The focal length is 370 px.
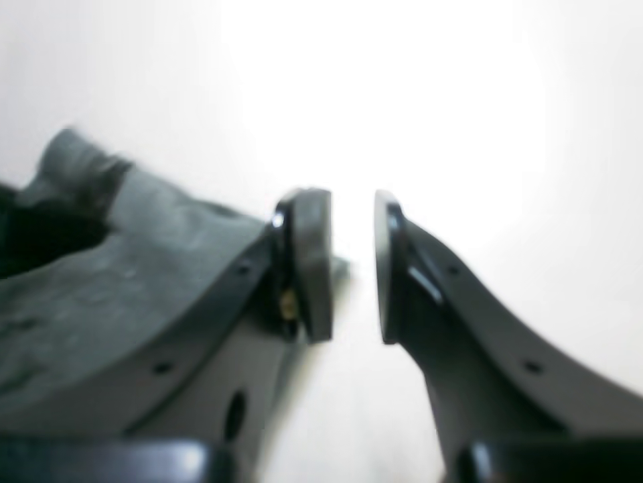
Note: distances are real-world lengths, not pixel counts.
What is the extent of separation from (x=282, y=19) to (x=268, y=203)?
155 mm

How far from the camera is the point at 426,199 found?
21.6cm

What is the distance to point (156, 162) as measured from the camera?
28.0cm

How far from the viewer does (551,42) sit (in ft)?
0.730

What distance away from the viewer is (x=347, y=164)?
237mm

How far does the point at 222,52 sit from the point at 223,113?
0.189 feet

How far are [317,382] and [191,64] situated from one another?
0.852 ft

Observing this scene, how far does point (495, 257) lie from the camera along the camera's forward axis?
19.6 cm

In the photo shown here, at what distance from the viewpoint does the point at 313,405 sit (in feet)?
0.664

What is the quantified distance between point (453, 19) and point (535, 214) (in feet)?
0.493

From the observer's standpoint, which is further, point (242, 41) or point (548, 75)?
point (242, 41)

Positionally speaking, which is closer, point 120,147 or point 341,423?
point 341,423

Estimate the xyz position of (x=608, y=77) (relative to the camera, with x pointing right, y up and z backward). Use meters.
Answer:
(0.173, 0.099, -0.206)

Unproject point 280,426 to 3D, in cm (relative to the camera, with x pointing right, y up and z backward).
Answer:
(-2.2, -10.1, -20.4)

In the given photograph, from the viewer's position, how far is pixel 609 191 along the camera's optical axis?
0.189 m

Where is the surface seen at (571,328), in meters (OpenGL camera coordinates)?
(0.127, -0.044, -0.176)

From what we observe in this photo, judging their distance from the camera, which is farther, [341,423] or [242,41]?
[242,41]

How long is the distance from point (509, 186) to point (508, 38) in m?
0.106

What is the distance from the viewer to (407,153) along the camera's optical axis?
8.97 inches

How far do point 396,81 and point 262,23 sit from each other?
125 millimetres

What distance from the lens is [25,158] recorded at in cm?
31.9
